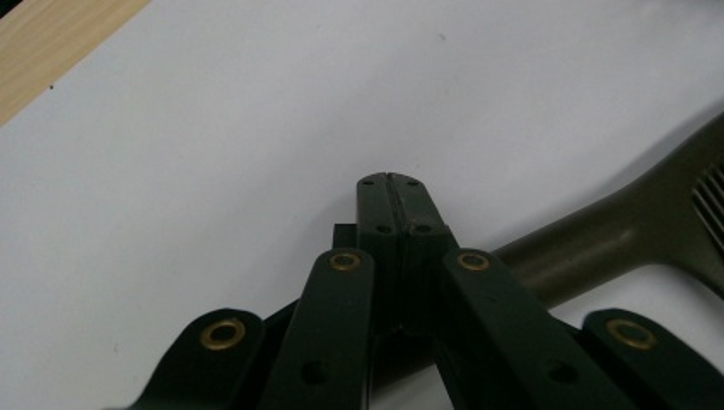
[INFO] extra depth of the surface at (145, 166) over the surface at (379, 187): 3.4 cm
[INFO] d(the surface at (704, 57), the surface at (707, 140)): 3.4 cm
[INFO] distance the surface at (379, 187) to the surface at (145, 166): 9.0 cm
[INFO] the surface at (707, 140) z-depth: 9.7 cm
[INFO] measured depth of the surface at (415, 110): 12.2 cm
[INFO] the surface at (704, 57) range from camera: 11.2 cm
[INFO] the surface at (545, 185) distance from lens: 10.8 cm
